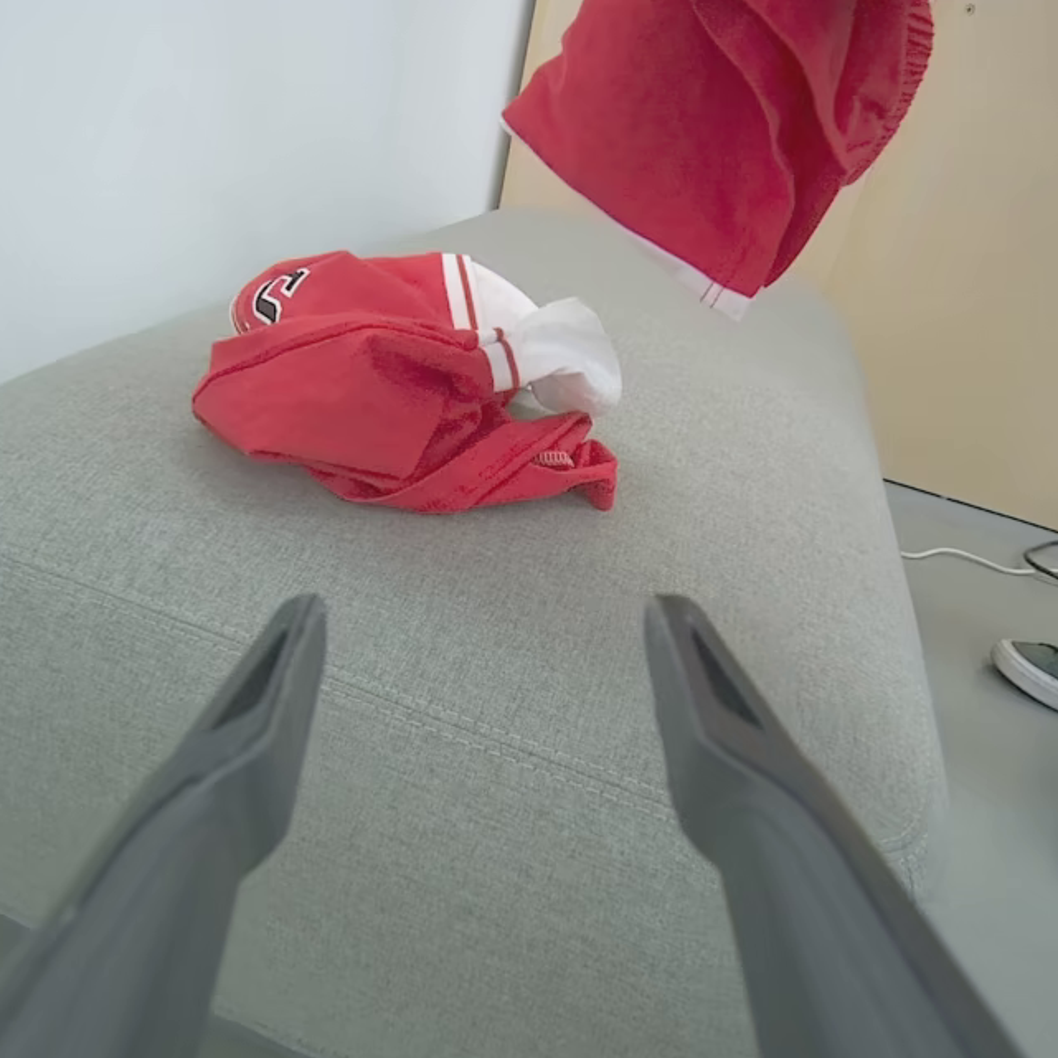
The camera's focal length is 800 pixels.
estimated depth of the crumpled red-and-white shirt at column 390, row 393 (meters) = 0.339
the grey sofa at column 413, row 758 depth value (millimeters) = 307
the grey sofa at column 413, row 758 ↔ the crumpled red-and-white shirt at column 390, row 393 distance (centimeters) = 15.3
